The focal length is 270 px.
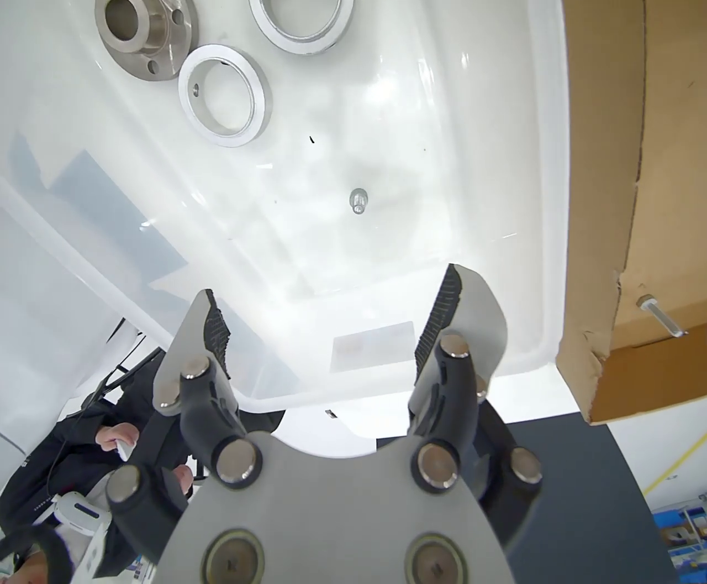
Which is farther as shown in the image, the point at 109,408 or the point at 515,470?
the point at 109,408

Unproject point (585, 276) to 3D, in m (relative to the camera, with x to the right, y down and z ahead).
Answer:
(0.162, -0.006, 0.162)

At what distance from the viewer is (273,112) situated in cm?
15.5

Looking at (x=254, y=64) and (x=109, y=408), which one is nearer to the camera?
(x=254, y=64)

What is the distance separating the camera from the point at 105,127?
0.166m

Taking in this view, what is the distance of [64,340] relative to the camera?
0.229 meters

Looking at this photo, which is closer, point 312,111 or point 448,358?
point 448,358

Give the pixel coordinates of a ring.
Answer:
(225, 96)

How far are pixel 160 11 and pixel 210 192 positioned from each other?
0.101 metres

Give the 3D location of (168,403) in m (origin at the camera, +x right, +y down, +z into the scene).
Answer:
(-0.051, 0.035, 0.078)

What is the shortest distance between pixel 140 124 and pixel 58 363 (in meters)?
0.220

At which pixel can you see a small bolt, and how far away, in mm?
(358,199), 181 mm

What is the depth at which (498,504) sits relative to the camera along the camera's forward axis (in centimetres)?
6.1

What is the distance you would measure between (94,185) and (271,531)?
0.254 meters

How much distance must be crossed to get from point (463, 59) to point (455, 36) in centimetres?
1.1

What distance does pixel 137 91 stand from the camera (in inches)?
6.02

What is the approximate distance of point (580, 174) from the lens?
13.4 centimetres

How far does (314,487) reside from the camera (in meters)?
0.054

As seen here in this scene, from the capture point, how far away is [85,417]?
31.60 inches

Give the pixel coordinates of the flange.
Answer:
(147,34)
